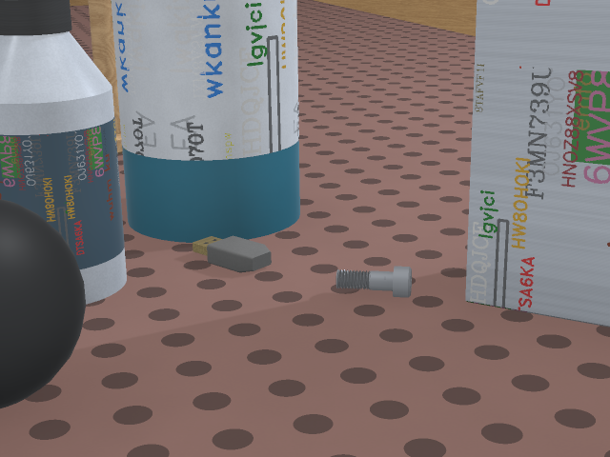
Of the two, the point at <570, 50> and the point at <239, 73>, the one nearest the camera is the point at <570, 50>.
As for the bolt @ <377, 280> and the point at <310, 182>, the farther away is the point at <310, 182>.
Looking through the camera, the USB stick @ <233, 253> is about 42.0cm away.
Seen from the camera, the point at <293, 199> lies at a depth of 48.2cm.
The distance from the camera to the point at <77, 231> is 38.0cm.
The distance from the camera to the point at <116, 228> comes out to 39.7cm.
The distance from the camera to the point at <78, 19> is 146.5cm.
